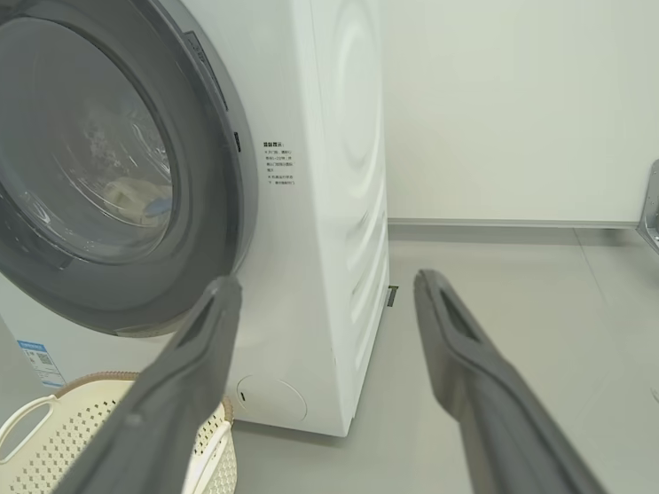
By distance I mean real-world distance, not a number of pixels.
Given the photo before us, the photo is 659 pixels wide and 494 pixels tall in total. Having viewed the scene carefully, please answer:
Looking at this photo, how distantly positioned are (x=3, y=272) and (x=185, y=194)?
0.347m

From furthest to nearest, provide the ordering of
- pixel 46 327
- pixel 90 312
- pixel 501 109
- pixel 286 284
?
pixel 501 109
pixel 46 327
pixel 90 312
pixel 286 284

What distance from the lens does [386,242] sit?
86.6cm

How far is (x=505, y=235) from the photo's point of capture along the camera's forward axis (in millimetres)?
1155

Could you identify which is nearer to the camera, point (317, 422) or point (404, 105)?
point (317, 422)

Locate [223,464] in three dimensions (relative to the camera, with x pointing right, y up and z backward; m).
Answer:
(-0.129, -0.263, -0.540)

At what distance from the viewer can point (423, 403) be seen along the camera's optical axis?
710 millimetres

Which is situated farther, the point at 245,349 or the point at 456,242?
the point at 456,242

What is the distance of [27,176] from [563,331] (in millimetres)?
917

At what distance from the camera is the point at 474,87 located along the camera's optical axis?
954mm

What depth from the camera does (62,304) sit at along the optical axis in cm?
60.0

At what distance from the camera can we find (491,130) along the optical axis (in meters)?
0.994

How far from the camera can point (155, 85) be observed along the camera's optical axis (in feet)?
1.318

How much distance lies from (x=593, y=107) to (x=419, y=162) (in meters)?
0.388

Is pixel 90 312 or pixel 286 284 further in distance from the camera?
pixel 90 312

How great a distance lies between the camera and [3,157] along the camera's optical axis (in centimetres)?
56.2

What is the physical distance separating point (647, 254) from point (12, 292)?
1.279 metres

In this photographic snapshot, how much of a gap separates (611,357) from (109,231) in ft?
2.752

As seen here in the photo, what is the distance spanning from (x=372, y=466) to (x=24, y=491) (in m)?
0.456

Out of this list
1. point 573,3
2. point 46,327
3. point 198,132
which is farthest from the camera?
point 573,3

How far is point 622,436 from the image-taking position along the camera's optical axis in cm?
62.9

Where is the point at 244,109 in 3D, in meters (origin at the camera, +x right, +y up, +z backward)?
(-0.084, 0.135, -0.427)

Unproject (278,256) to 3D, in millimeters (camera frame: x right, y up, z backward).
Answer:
(-59, -11, -503)
